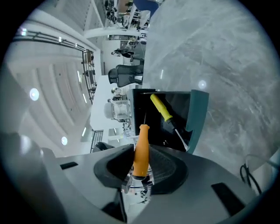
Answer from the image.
**Question:** What's the z-distance of the surface at 181,78 from the camera? Roughly is fine.
**Answer:** 18 cm

**Question:** Please estimate how far the yellow-handled screwdriver at 160,108 lies from the orange-handled screwdriver at 141,149. Roughly is fine.
**Answer:** 11 cm

**Question:** Determine whether the yellow-handled screwdriver at 160,108 is located at a distance greater than 30 cm from the camera.
**Answer:** no

**Question:** Any idea how far the surface at 96,101 is from the tray at 139,115? Roughly is fine.
**Answer:** 435 cm

**Question:** Is the surface at 121,82 or the tray at 139,115 the nearer one?
**Answer:** the tray at 139,115

**Question:** Pick the farther one: the surface at 117,78 or the orange-handled screwdriver at 141,149.
**Answer:** the surface at 117,78

